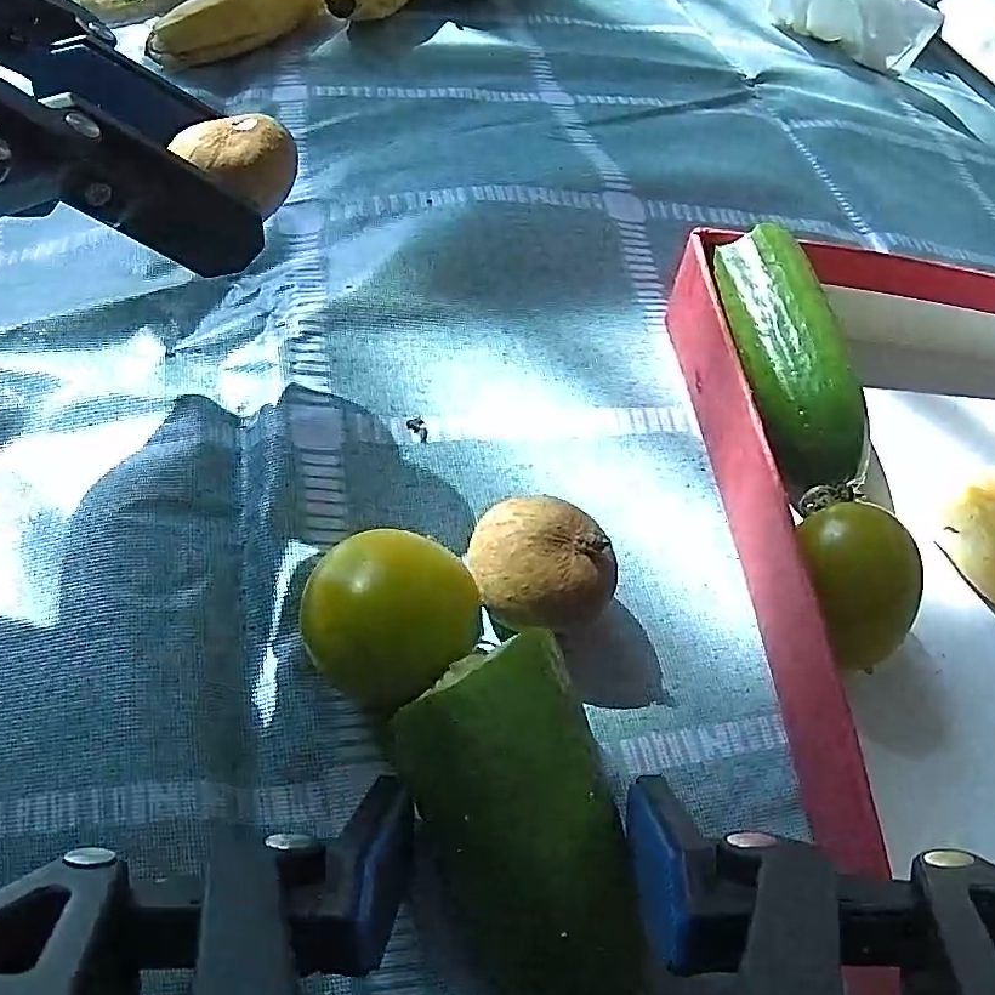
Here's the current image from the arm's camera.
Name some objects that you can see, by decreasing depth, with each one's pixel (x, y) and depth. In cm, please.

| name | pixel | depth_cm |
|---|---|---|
| yellow fruit piece | [863, 566] | 18.3 |
| yellow fruit piece | [540, 561] | 18.1 |
| yellow fruit piece | [254, 157] | 16.5 |
| yellow fruit piece | [384, 614] | 16.0 |

